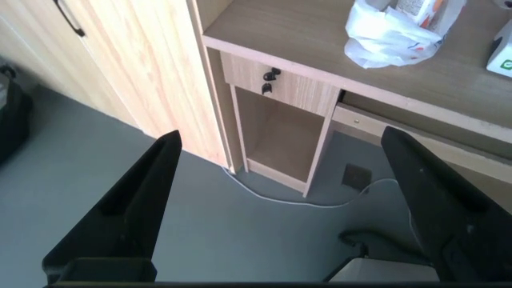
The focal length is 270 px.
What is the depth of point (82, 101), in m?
1.30
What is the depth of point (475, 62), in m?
0.53
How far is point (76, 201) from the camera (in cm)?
112.3
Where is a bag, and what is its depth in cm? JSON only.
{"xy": [388, 41], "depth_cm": 47.6}
